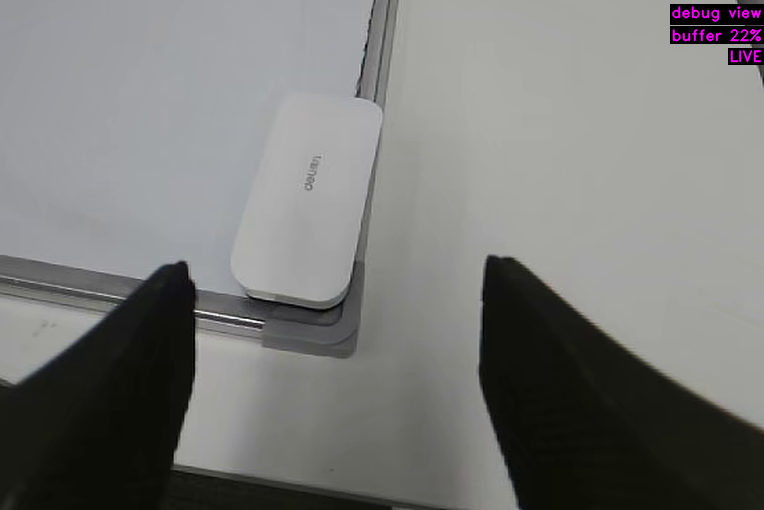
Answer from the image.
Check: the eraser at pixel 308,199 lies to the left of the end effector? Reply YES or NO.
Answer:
YES.
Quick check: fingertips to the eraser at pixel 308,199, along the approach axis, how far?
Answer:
Approximately 20.4 centimetres.
